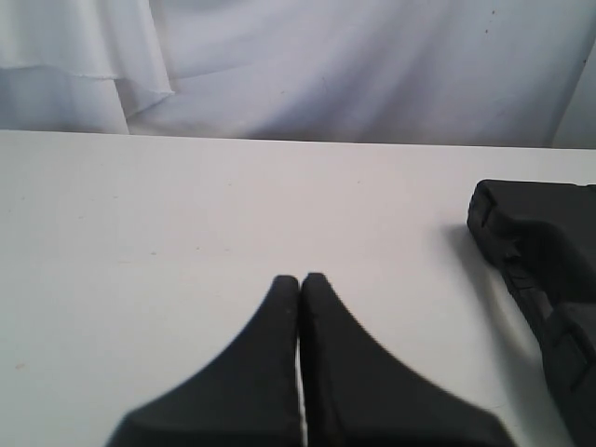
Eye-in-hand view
Query: Depth to the surface at (448,344), please. Answer in centimetres.
Result: 35.7
Query: How far is the surface at (118,291) from me, looking through this camera, in centimetres?
Result: 40.5
Query: How far into the scene is the surface at (305,248), counting from the camera, in centimetres?
Result: 46.1
Query: I need to know which is nearer the camera, the surface at (592,304) or the surface at (549,284).
Result: surface at (592,304)
Query: At what distance from the camera does the surface at (443,45) appear, in centimetres?
Result: 78.9
